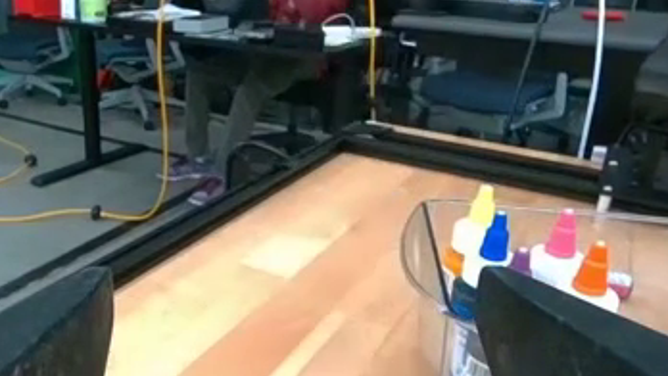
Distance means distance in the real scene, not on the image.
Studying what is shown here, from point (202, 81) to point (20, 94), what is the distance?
232.8 centimetres

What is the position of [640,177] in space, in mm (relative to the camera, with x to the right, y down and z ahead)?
(322, -11, 714)

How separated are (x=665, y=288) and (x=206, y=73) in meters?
2.11

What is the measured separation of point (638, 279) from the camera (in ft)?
1.87

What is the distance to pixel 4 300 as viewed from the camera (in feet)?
6.22

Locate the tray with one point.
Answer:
(430,254)

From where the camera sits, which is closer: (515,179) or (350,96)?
(515,179)

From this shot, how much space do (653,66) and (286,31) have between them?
165.7cm

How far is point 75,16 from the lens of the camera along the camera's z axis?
2.42 metres

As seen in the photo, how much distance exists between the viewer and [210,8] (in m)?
2.62

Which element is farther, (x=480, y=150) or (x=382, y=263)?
(x=480, y=150)

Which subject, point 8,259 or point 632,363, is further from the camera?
point 8,259

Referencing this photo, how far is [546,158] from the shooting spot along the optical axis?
33.94 inches

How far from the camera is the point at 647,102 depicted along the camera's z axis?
677 mm

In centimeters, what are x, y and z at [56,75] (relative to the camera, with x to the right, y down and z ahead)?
(-203.4, -82.6, 431.4)

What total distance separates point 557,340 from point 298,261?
1.496 feet

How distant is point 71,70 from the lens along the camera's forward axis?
14.206 ft

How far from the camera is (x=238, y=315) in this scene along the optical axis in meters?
0.45
